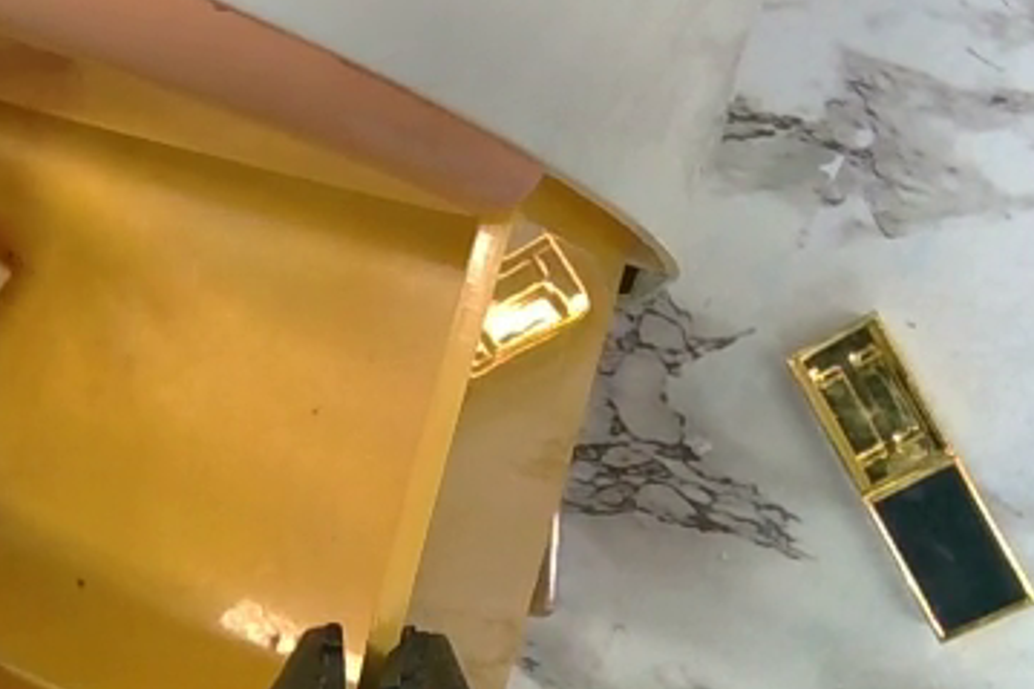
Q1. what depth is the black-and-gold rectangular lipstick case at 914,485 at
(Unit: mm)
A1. 255 millimeters

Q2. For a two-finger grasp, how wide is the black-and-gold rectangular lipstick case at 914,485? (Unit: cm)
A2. 2.2 centimeters

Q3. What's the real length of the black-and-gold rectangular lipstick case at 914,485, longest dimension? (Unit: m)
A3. 0.072 meters

